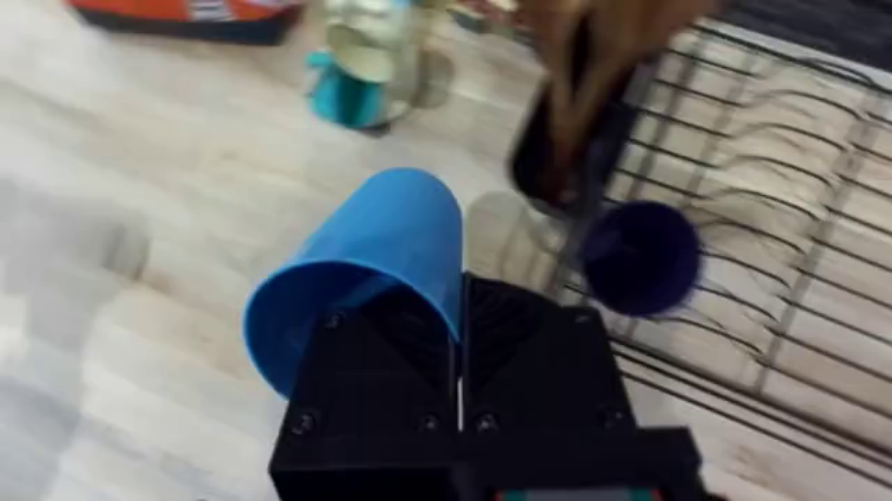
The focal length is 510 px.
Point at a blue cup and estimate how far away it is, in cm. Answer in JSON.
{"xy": [643, 242], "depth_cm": 41.1}
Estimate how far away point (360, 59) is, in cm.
36.7
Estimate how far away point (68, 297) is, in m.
0.511
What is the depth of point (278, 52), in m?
0.497
